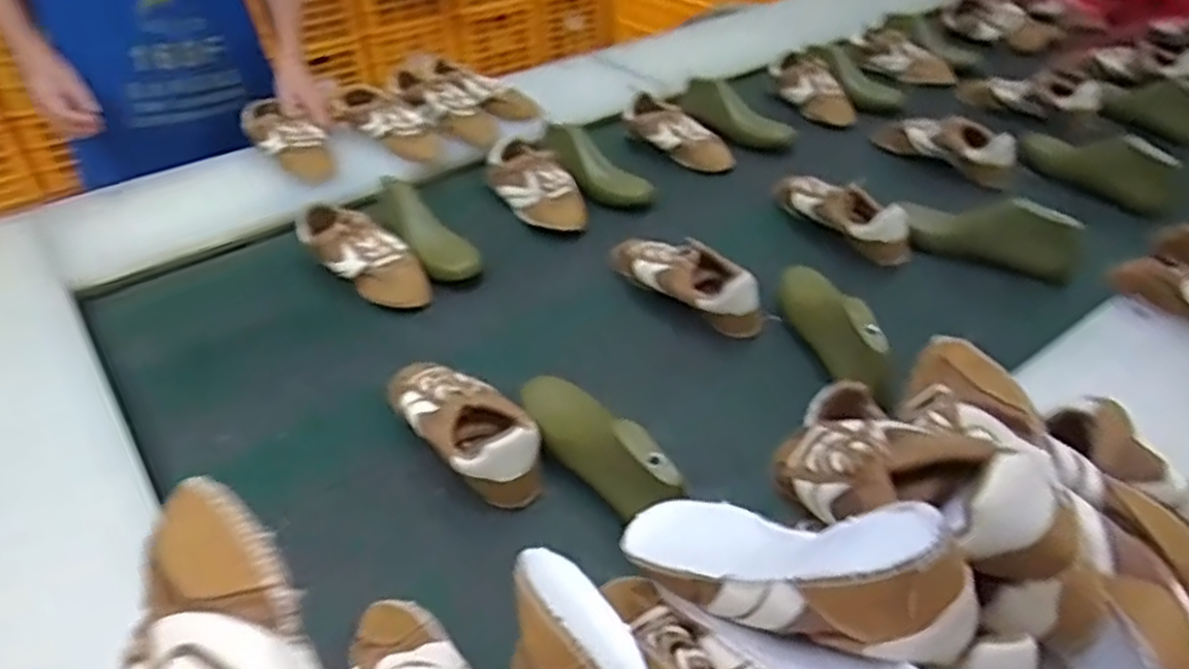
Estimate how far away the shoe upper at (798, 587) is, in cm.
47.0
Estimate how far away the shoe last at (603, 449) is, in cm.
73.3
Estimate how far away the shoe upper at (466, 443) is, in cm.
77.7
